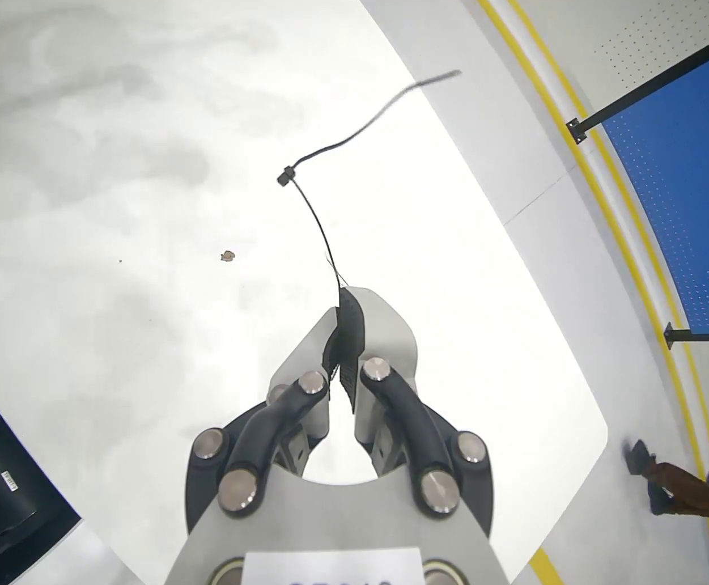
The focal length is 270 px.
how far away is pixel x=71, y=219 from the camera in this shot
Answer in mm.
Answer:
235 mm
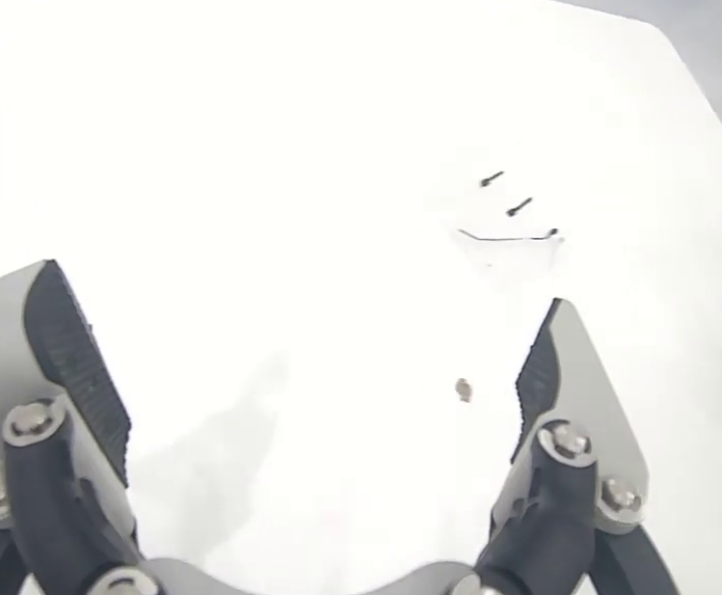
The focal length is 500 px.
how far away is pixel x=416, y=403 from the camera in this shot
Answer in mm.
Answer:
277 mm
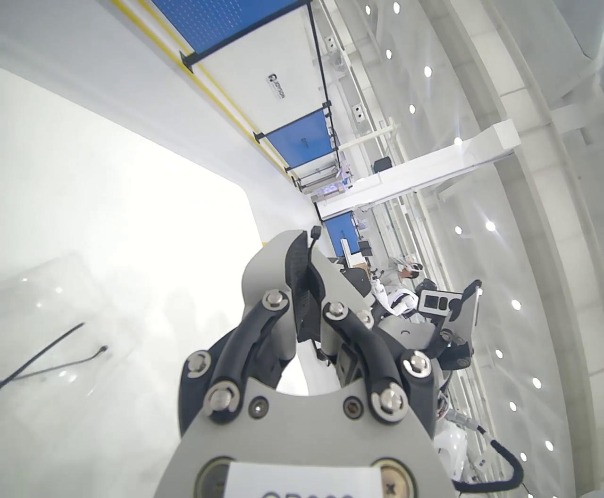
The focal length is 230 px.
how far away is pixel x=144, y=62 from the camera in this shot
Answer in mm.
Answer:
1374 mm
